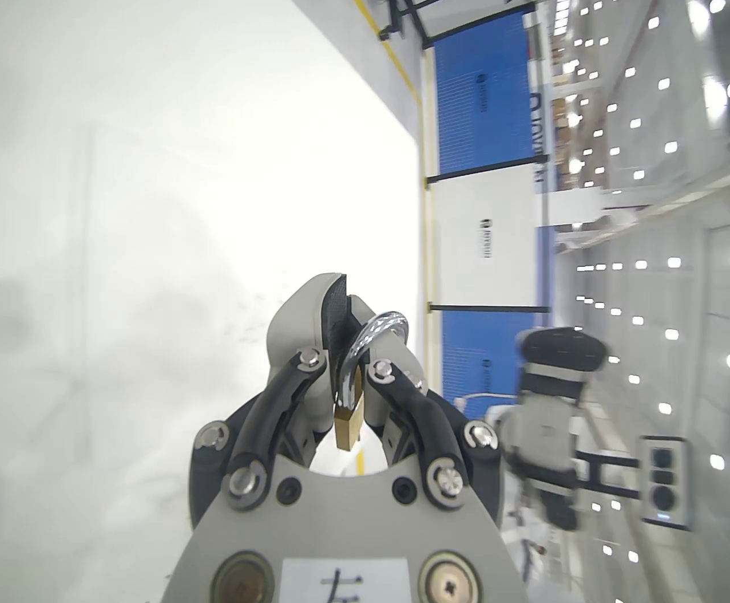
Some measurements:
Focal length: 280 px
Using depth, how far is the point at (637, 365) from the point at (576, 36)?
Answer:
roughly 5.39 m
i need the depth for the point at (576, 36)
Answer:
roughly 3.69 m
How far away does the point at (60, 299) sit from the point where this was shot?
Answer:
roughly 0.13 m
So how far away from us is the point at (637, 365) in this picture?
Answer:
roughly 4.66 m
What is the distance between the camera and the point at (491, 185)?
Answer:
roughly 2.85 m
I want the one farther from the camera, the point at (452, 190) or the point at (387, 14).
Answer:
the point at (452, 190)
